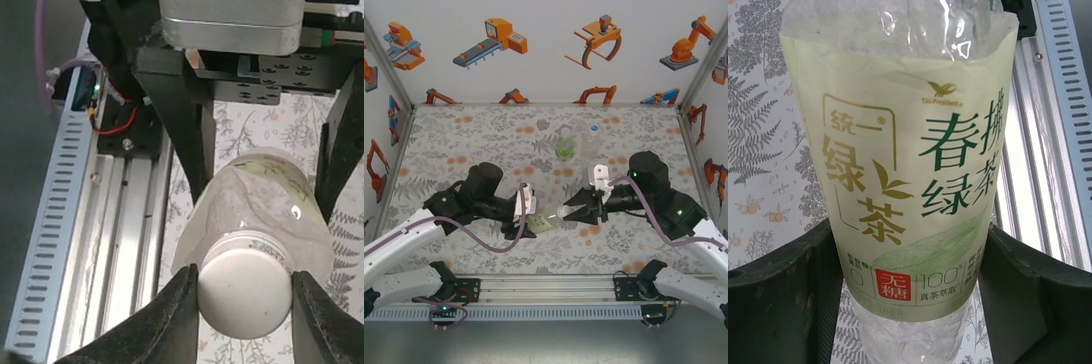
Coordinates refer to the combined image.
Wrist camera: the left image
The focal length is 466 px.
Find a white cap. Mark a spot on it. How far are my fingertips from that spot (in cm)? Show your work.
Where the fingertips would meet: pixel (247, 280), depth ≈ 14.9 cm
White cap: pixel (244, 285), depth ≈ 13.7 cm
Forward = object depth - fingertip depth = 13.7 - 14.9 = -1.2 cm
Right of the fingertips ≈ -0.1 cm
Down from the fingertips ≈ 0.0 cm
Total distance = √(forward² + right² + down²) = √((-1.2)² + (-0.1)² + 0.0²) = 1.2 cm
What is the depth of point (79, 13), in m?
0.619
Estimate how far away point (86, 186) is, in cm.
50.5
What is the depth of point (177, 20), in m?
0.134
